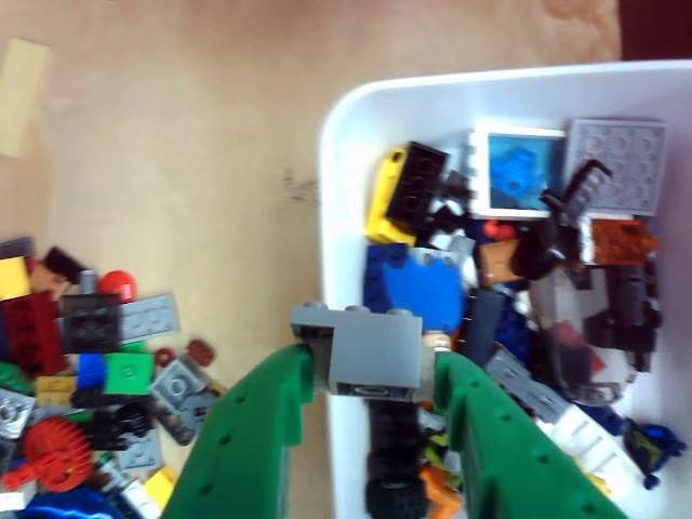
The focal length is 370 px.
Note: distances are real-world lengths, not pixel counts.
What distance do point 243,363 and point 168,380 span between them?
0.049 meters

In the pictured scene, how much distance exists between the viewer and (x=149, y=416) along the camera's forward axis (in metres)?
0.249

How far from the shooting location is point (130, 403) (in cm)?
24.8

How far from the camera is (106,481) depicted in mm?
249

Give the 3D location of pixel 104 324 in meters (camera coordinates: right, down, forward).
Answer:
(-0.158, 0.040, 0.248)

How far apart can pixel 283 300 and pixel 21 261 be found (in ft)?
0.579

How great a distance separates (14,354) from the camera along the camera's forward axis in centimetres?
24.9

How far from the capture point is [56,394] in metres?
0.248

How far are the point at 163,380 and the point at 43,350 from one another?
81 mm

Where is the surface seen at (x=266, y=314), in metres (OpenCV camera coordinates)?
(-0.052, 0.034, 0.254)

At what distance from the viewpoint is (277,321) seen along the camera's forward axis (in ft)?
0.833

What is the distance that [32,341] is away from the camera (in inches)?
9.69

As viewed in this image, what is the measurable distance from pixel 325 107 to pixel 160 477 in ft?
0.882

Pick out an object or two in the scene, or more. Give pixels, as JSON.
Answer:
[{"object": "blue brick", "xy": [416, 288]}, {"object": "grey Lego brick", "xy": [373, 347]}, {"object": "white bin", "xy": [357, 120]}]

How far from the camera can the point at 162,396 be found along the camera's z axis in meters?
0.247
